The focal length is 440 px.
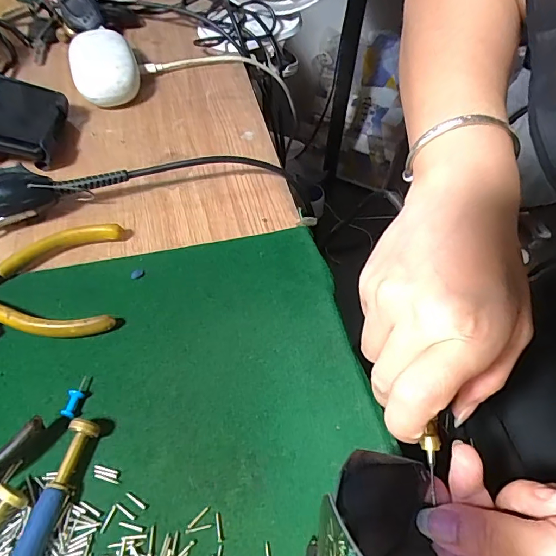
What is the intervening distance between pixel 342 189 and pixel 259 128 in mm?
1038

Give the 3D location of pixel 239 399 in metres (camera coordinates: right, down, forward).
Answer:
(-0.021, 0.066, 0.237)

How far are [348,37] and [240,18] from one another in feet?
2.432

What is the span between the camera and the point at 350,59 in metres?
1.174

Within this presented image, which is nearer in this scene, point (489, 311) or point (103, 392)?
point (489, 311)

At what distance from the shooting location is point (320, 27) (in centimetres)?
116.9

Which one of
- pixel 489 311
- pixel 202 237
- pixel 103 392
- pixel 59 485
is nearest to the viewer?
pixel 489 311

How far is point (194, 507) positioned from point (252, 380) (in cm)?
6.8

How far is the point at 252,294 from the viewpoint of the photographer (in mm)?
275

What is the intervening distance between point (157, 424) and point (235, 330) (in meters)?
0.067

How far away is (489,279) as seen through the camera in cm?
18.5

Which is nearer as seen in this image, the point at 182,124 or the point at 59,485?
the point at 59,485

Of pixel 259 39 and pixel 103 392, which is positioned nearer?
pixel 103 392

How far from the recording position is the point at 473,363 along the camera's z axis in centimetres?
17.2

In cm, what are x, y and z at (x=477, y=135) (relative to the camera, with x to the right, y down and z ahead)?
(9.7, -7.0, 21.3)

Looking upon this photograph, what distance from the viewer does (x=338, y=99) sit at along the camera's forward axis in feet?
4.198

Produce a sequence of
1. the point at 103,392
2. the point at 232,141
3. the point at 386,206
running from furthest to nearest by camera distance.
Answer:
the point at 386,206, the point at 232,141, the point at 103,392

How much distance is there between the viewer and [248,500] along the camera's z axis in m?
0.210

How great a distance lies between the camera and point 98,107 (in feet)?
1.256

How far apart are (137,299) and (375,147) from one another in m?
1.201

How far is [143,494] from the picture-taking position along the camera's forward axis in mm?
210

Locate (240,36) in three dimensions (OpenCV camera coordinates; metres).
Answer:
(-0.037, -0.244, 0.439)

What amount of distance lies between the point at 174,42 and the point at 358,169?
102.5 cm
